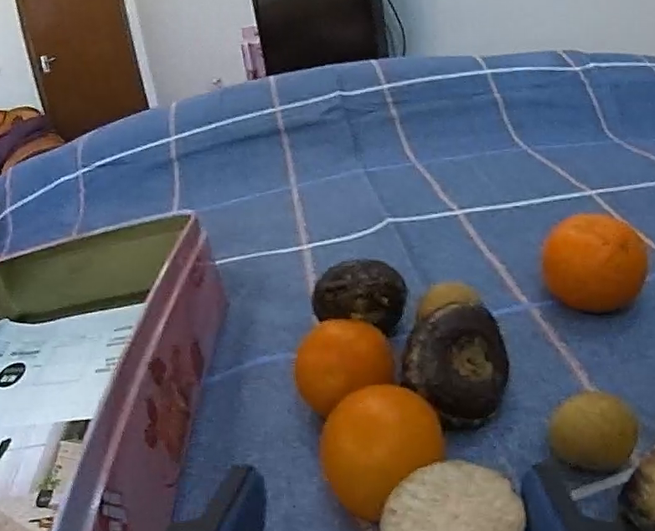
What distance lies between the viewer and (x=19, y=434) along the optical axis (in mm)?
192

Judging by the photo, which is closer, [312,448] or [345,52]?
[312,448]

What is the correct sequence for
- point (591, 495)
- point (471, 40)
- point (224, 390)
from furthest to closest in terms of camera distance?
point (471, 40)
point (224, 390)
point (591, 495)

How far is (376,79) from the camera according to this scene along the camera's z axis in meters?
0.409

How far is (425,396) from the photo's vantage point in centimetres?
15.1

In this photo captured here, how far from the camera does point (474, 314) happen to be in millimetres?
164

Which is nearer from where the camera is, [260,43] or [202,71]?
[260,43]

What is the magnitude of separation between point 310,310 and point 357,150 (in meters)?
0.192

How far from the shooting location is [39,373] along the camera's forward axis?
22.9 centimetres

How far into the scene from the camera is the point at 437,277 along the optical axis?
0.773 ft

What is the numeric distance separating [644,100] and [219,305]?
40.9 centimetres

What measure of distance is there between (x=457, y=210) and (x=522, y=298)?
0.093 metres

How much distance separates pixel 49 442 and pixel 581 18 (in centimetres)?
136.5

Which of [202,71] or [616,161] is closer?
[616,161]

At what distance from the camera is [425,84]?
0.403 m

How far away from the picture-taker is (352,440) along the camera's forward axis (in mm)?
129

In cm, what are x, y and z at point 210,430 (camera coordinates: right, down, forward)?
(-4.4, 5.9, 17.9)

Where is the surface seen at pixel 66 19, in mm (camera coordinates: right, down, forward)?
(-2144, -2056, 3437)

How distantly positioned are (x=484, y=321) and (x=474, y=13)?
147.5 centimetres

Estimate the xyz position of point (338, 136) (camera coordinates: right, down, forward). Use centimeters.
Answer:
(0.7, -10.1, 39.1)

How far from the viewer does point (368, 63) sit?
425 mm

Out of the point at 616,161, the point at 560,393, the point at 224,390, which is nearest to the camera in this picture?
the point at 560,393

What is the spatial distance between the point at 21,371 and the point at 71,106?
4.250 m
